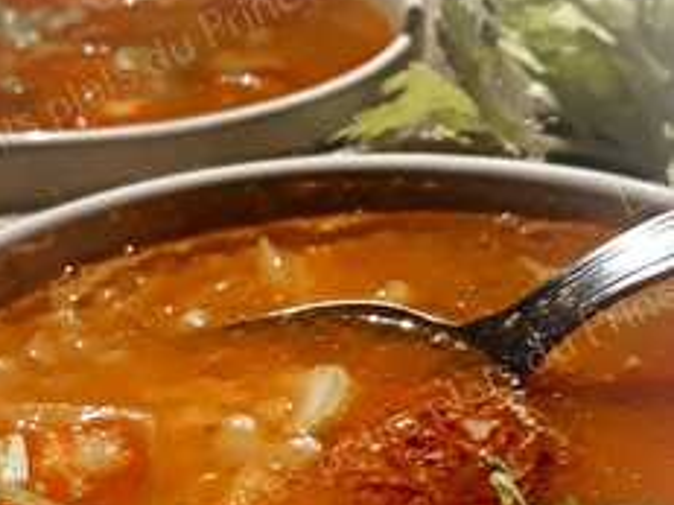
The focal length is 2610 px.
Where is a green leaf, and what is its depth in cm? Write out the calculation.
Location: (418, 115)
Edge pixels: (348, 126), (477, 112)
Apparent size = √((477 - 348)² + (126 - 112)²) = 130 px
Actual size ≈ 2.7 cm
Distance from the camera = focal length · actual size / apparent size = 2610 · 2.7 / 130 = 54.2 cm
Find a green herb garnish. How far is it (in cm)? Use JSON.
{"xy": [16, 24], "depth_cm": 64.5}
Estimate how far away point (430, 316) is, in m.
0.449
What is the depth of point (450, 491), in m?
0.402
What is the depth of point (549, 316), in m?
0.436
